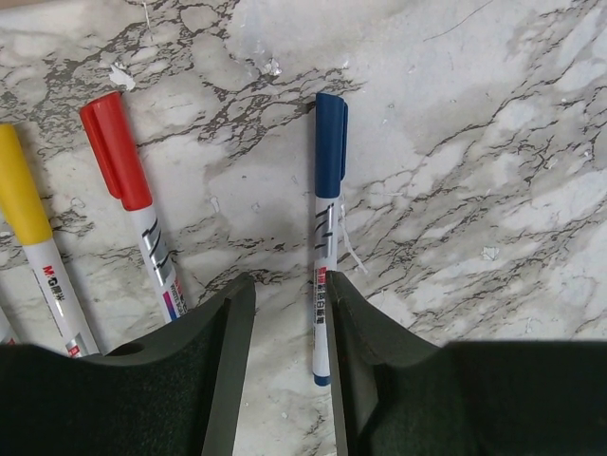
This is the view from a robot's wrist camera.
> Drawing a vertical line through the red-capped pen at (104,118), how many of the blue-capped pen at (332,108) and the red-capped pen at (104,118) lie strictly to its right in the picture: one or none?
One
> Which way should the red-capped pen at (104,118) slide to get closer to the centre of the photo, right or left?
Right
